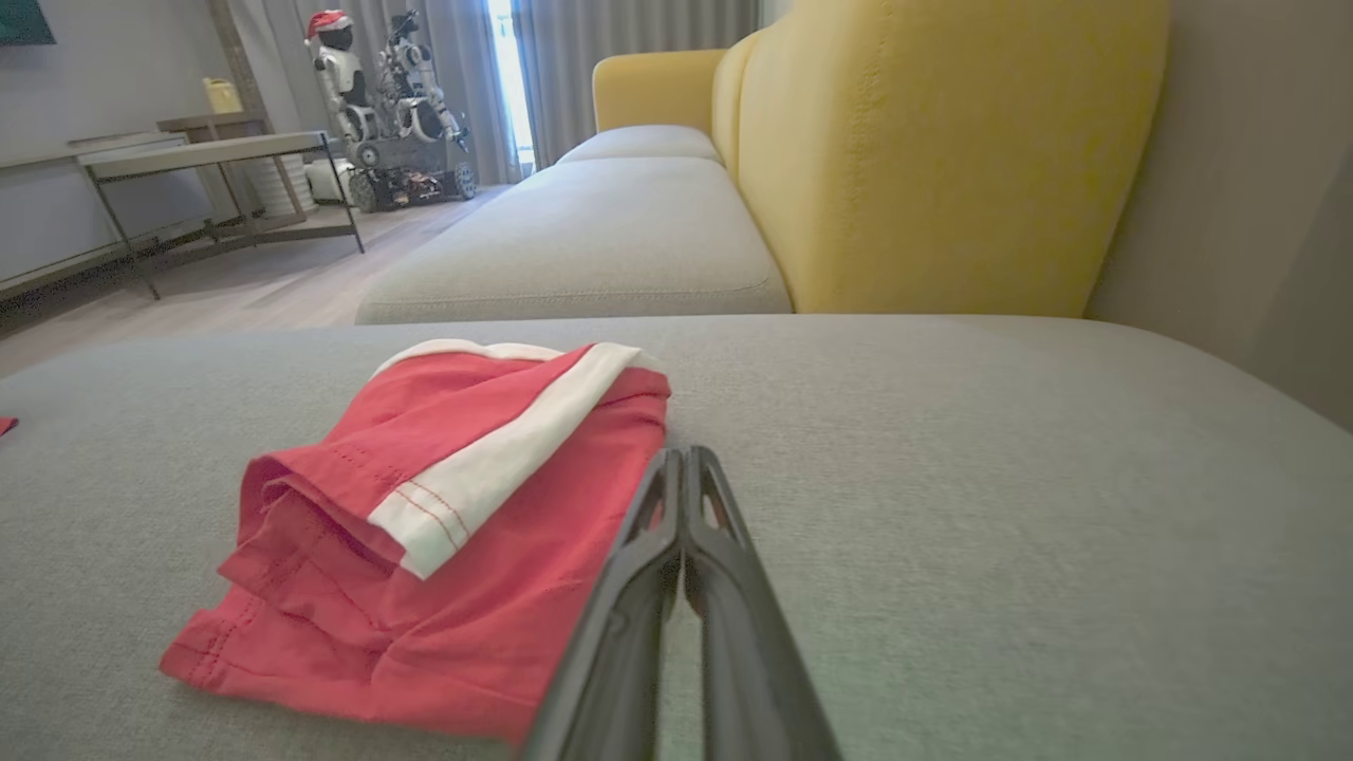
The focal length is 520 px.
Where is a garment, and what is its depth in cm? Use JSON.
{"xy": [429, 526], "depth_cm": 15.4}
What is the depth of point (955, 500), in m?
0.23
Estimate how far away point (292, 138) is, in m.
1.83
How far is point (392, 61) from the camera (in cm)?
285.0
